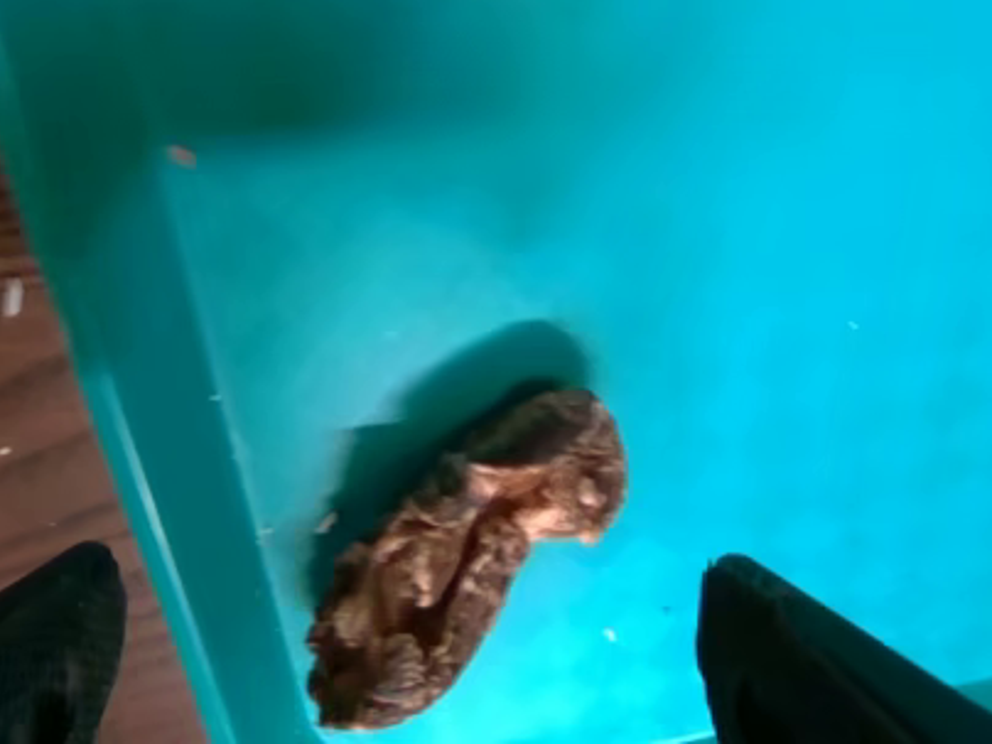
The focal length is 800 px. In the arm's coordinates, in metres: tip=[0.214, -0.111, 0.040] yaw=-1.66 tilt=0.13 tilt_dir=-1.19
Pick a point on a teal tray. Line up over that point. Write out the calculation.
Teal tray: at (698, 133)
Where the gripper would land: (378, 391)
Gap right in the picture ≈ 0.051 m
Gap up in the picture ≈ 0.044 m
Picture right, in the arm's axes = (cos(yaw), sin(yaw)) = (cos(-1.66), sin(-1.66)) = (-0.089, -0.996)
Picture up, in the arm's axes = (-sin(yaw), cos(yaw)) = (0.996, -0.089)
Move = gap right · picture right + gap up · picture up = 0.051 · (-0.089, -0.996) + 0.044 · (0.996, -0.089) = (0.039, -0.055) m
New position = tip + move = (0.214, -0.111) + (0.039, -0.055) = (0.253, -0.166) m
Length of the move = √(0.039² + (-0.055)²) = 0.067 m
Lined up before the move (within 0.02 m)? 0.067 ≥ 0.02, so no
